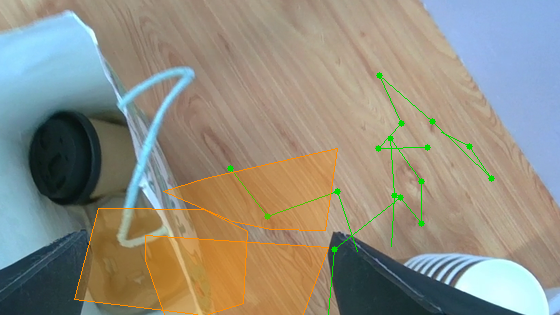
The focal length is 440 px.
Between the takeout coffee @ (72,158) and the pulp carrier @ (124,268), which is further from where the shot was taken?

The pulp carrier.

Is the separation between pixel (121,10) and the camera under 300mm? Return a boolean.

false

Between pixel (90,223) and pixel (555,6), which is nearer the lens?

pixel (90,223)

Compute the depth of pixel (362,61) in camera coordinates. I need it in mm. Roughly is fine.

Roughly 602mm from the viewpoint.

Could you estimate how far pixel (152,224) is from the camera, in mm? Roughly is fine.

Depth: 493mm.

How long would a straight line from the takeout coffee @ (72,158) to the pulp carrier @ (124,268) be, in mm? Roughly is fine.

It's about 157mm.

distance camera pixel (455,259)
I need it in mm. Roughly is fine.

Looks like 421mm.

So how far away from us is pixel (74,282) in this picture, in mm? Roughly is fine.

Roughly 122mm.

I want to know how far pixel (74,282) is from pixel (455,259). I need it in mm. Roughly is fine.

374mm or so.

